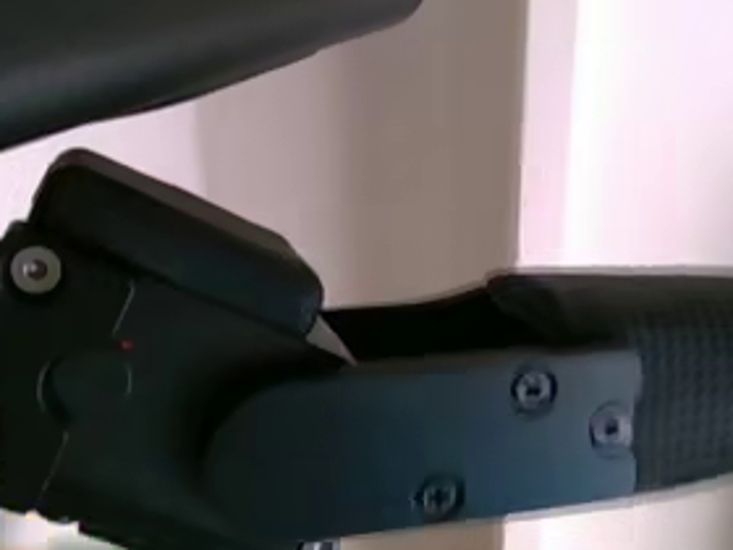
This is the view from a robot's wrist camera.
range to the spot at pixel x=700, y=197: 0.681 metres
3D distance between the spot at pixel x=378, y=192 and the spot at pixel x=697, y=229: 0.221 metres
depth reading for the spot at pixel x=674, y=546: 0.815 metres
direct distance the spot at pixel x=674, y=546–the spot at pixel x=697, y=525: 0.025 metres
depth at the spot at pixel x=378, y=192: 0.641 metres
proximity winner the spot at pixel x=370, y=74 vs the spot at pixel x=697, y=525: the spot at pixel x=370, y=74
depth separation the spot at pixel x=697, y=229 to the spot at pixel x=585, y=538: 0.107 metres
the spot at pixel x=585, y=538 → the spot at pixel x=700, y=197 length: 0.283 metres
